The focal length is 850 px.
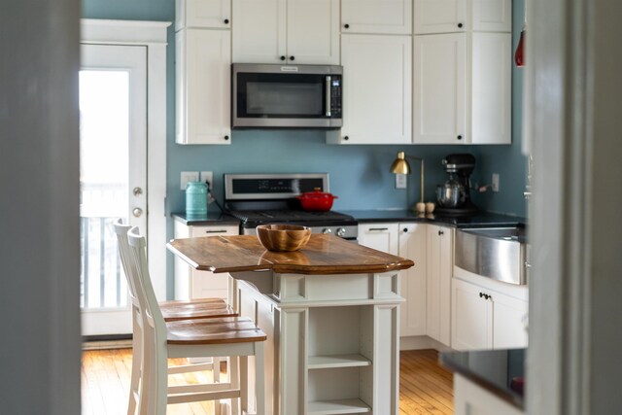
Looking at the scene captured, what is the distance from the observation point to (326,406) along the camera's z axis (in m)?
3.35

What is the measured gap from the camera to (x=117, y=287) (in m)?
5.37

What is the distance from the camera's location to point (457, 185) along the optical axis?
5.57 m

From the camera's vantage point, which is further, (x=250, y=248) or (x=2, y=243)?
(x=250, y=248)

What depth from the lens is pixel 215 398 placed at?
335 cm

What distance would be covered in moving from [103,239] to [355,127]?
5.70 ft

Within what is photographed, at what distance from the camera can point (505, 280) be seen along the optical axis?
4.39 metres

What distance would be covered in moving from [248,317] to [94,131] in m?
2.19

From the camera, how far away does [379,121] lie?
17.6 ft

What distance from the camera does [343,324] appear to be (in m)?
3.43

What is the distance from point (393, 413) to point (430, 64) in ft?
8.75

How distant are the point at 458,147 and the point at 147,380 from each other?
10.7 feet

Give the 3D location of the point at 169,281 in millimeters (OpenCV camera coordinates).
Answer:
(-917, 479, 5480)

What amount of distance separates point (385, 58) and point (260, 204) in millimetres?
1229

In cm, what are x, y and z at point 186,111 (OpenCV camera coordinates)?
(-75, -58, 507)

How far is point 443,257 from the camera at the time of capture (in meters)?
5.09

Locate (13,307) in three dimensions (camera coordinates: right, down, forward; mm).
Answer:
(-227, 76, 643)

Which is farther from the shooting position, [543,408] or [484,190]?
[484,190]

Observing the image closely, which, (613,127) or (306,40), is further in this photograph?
(306,40)

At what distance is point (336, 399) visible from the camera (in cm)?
342

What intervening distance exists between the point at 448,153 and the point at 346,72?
106 centimetres

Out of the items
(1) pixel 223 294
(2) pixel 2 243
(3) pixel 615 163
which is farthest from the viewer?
(1) pixel 223 294

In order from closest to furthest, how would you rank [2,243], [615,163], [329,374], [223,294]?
[2,243]
[615,163]
[329,374]
[223,294]
